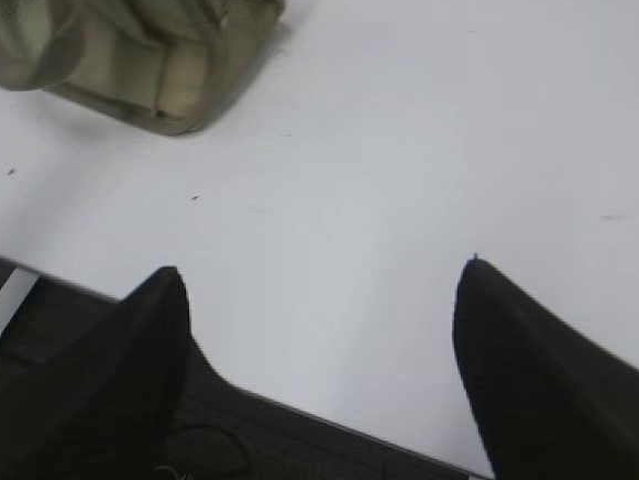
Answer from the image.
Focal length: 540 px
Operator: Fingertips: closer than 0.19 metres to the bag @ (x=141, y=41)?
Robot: no
